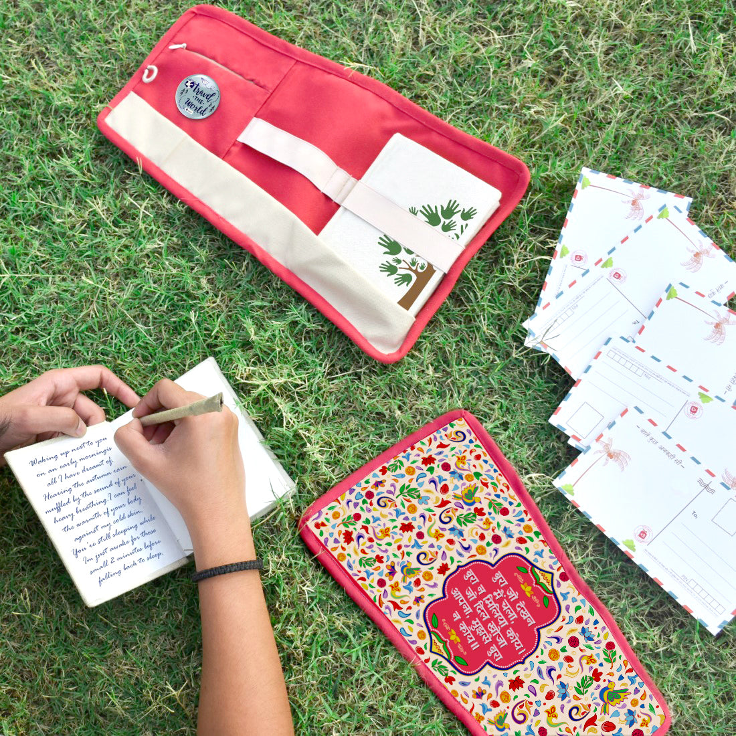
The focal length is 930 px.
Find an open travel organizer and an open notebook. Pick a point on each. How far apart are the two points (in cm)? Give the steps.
Open travel organizer: pixel (316, 173), depth ≈ 89.4 cm
Open notebook: pixel (124, 503), depth ≈ 84.6 cm
Gap across the image ≈ 35.6 cm
Depth gap = 89.4 - 84.6 = 4.8 cm
Distance = √(gap across the image² + depth gap²) = √(35.6² + 4.8²) = 35.9 cm
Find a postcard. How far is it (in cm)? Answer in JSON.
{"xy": [624, 390], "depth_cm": 89.2}
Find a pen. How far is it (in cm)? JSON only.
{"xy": [185, 411], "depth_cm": 74.7}
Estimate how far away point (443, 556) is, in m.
0.882
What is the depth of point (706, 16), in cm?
94.1
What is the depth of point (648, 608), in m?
0.885
